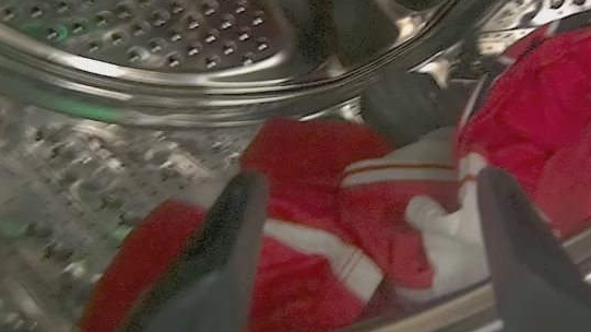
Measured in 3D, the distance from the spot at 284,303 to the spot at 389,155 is 120 millimetres.
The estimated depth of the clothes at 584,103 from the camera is 225 millimetres.
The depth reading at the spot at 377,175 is 291 millimetres.
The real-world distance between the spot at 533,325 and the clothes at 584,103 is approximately 183 millimetres.
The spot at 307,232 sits 245 millimetres from the camera.
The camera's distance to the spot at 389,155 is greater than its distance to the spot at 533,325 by 232 millimetres.
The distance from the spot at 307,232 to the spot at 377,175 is 65 millimetres.
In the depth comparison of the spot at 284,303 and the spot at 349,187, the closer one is the spot at 284,303.
